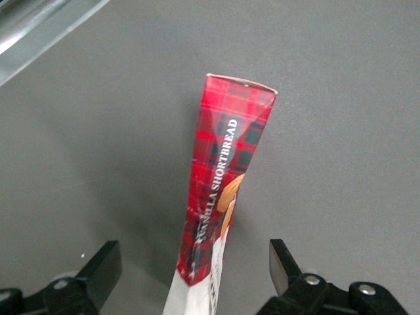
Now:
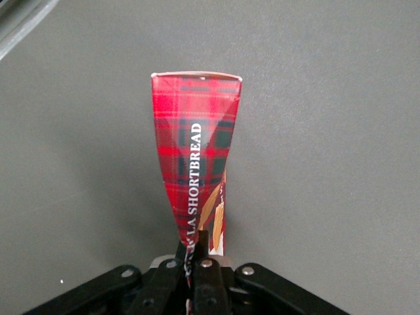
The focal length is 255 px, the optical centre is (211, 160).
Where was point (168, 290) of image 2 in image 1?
on the gripper
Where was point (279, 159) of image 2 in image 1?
[295, 163]
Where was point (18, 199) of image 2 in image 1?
[52, 176]
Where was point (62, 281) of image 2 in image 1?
[82, 256]
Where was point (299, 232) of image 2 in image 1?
[306, 231]
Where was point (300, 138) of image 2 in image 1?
[316, 145]
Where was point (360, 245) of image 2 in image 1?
[360, 249]
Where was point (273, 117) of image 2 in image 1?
[294, 124]
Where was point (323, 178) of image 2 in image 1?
[333, 184]
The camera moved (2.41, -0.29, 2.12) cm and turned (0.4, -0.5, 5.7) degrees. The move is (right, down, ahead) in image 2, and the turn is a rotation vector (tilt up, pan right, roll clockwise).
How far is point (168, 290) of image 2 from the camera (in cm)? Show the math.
In image 1: it moves with the camera, so can't triangulate
Depth ≈ 9.2 cm
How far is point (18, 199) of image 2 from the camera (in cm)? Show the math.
In image 1: (52, 176)
Lens distortion: small
Corrected for the turn = (52, 176) rotated by (-0.4, 0.5, -5.7) degrees = (57, 193)
Shift in x = 57 − 18 = 39 px
Pixels from centre = 57 − 211 = -154 px
Depth = (focal length × move right − pixels from centre × move ahead) / shift = (255 × 2.41 − (-154) × 2.12) / 39 = (614.55 − (-326.48)) / 39 = 941.03 / 39 = 24.1 cm
